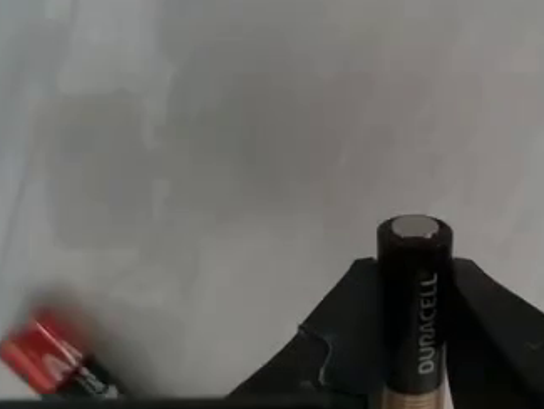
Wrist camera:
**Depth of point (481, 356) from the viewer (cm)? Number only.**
7.3

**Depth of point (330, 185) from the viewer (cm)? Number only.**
14.2

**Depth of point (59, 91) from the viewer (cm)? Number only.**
13.2

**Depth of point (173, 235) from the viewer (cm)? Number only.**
14.4

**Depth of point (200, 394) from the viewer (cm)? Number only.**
16.2

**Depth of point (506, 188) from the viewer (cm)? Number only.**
14.6

